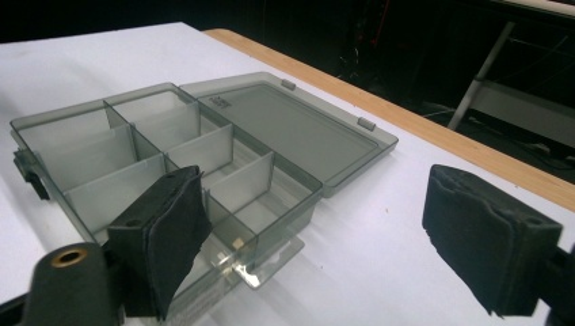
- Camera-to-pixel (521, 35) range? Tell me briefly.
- Somewhere near 125.8 centimeters.
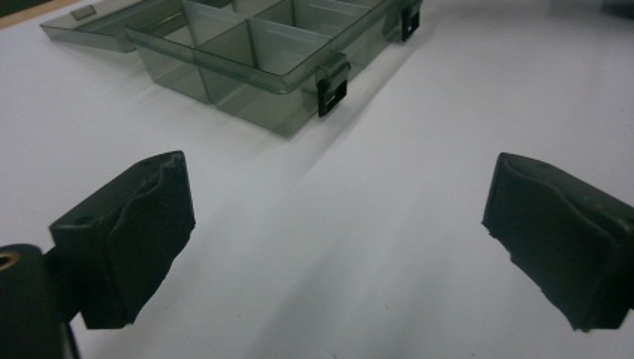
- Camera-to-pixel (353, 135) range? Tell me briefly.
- Somewhere near 19.4 centimeters.
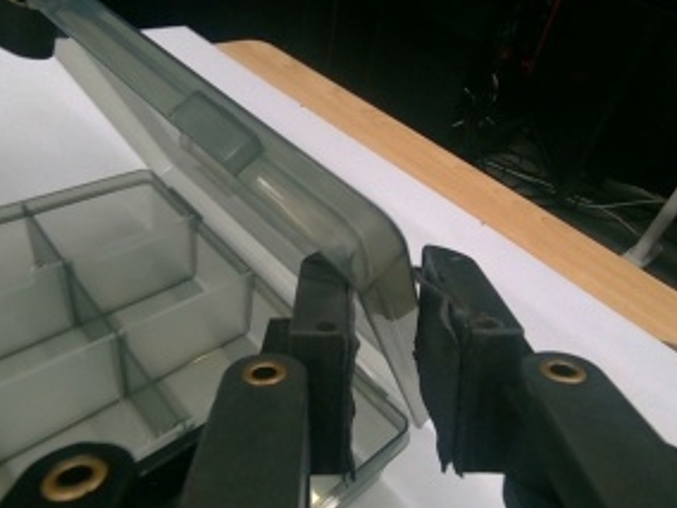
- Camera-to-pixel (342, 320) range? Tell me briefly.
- Somewhere near 7.7 centimeters.
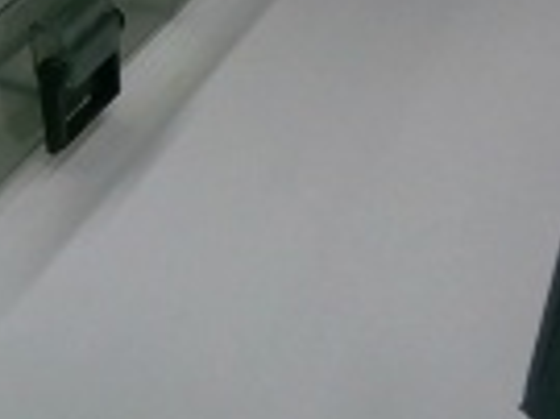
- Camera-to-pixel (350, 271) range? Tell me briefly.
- Somewhere near 19.2 centimeters.
